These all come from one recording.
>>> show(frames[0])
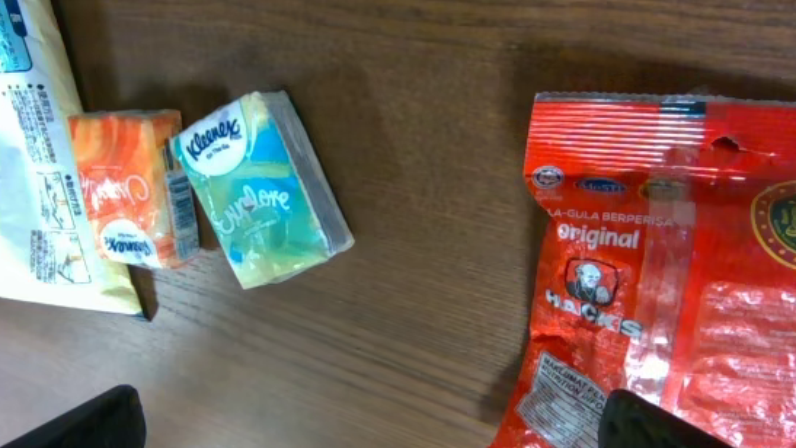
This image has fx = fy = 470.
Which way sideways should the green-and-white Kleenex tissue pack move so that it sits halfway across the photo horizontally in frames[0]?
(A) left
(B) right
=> (B) right
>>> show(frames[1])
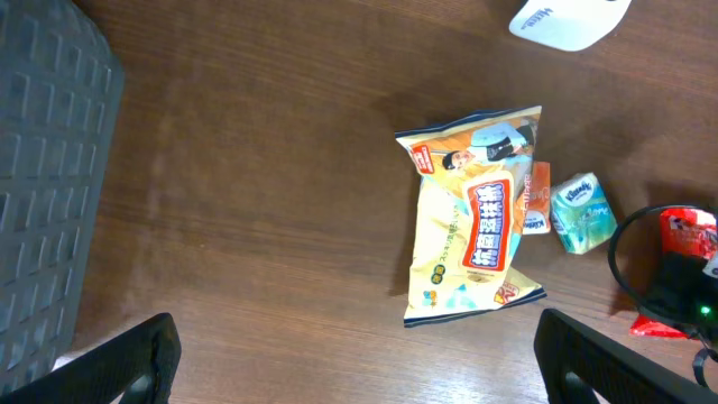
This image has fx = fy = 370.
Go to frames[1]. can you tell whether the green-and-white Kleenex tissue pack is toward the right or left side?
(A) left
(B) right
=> (B) right
